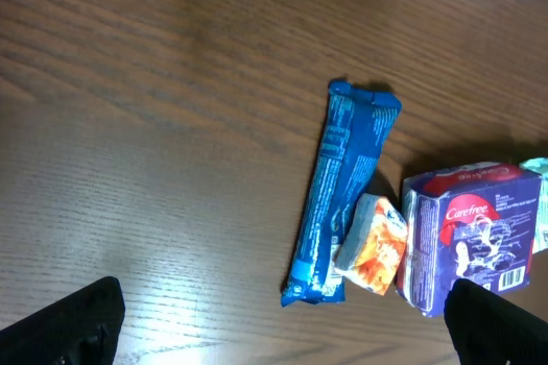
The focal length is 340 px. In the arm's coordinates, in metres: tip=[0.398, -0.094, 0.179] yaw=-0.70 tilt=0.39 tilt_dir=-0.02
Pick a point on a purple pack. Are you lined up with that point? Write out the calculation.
Purple pack: pixel (469, 202)
Where the gripper would land: (208, 172)
Error right in the picture ≈ 0.204 m
Error up in the picture ≈ -0.025 m
Picture right, in the arm's axes = (cos(yaw), sin(yaw)) = (cos(-0.70), sin(-0.70)) = (0.765, -0.644)
Picture up, in the arm's axes = (-sin(yaw), cos(yaw)) = (0.644, 0.765)
Move = error right × picture right + error up × picture up = 0.204 × (0.765, -0.644) + (-0.025) × (0.644, 0.765) = (0.140, -0.151) m
Target = tip + move = (0.398, -0.094) + (0.140, -0.151) = (0.538, -0.245) m
Distance to move = √(0.140² + (-0.151)²) = 0.206 m
Lined up (within 0.02 m)? 0.206 ≥ 0.02, so no
